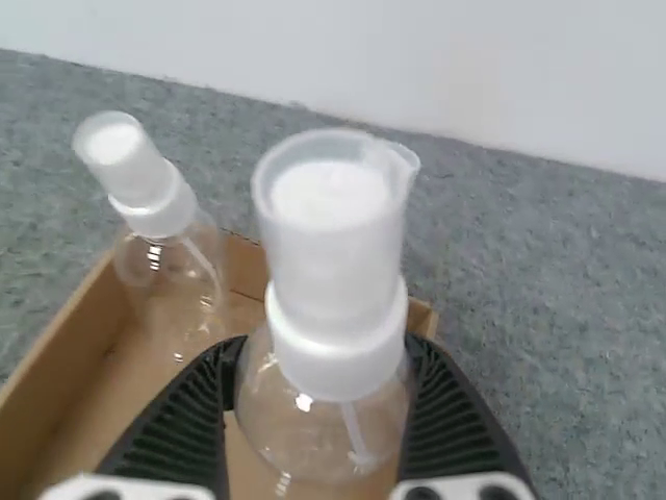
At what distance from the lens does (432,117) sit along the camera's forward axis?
0.456 meters

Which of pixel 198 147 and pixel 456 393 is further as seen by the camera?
pixel 198 147

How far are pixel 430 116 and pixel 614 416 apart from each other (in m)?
0.296

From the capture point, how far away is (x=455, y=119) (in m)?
0.456

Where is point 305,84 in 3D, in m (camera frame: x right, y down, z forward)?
(-0.033, -0.152, 0.431)

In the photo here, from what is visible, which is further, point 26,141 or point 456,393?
point 26,141

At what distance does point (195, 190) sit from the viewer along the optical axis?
384 mm

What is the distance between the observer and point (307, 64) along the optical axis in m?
0.415

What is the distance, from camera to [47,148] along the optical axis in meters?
0.382

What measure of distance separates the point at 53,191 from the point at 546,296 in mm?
397

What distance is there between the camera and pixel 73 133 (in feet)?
1.300

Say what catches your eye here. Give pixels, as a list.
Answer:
- upright bottle (327, 272)

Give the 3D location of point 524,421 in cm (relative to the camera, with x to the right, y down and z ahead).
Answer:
(12.6, 11.7, 32.4)

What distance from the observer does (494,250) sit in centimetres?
40.4

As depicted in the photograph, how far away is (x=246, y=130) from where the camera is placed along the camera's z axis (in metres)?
0.429

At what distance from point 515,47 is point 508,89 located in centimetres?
4.1

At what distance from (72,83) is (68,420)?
1.003ft

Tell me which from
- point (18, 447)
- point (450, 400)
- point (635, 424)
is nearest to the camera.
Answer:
point (450, 400)
